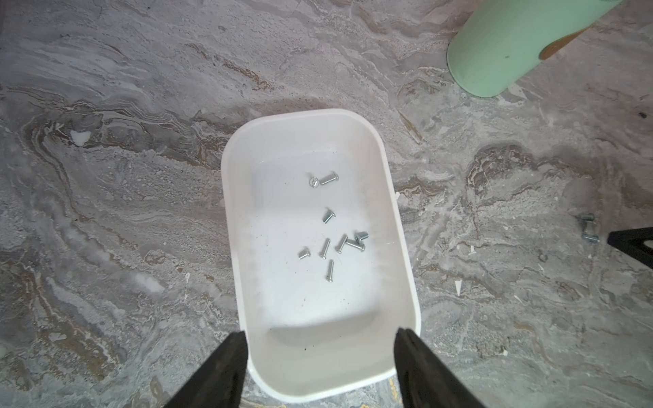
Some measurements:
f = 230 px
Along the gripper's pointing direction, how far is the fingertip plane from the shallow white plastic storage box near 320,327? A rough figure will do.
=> 11 centimeters
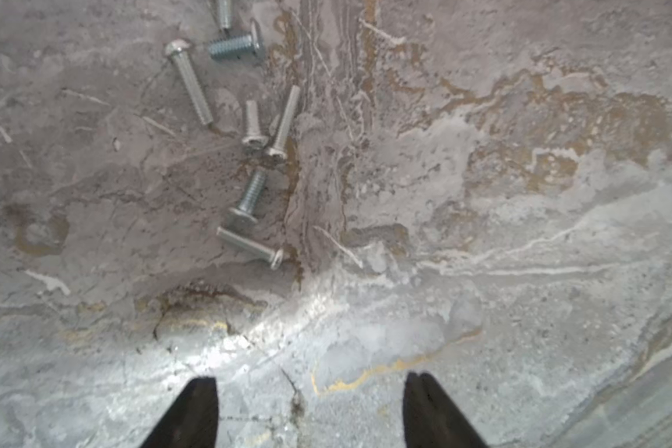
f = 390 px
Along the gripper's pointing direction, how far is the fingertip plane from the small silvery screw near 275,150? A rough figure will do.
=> 5 centimeters
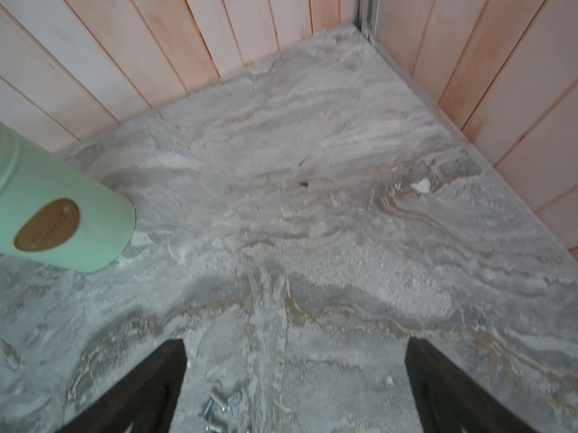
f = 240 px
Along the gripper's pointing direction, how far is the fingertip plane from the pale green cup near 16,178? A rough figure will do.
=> 13 centimeters
